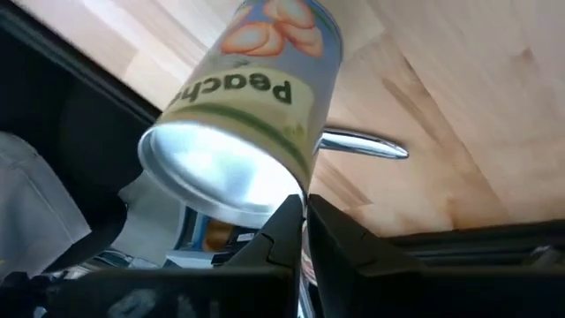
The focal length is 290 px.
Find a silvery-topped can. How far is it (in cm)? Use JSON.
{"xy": [234, 137], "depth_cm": 8.6}
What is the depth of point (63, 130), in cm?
54.3
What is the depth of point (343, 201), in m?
0.280
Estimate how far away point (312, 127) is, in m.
0.106
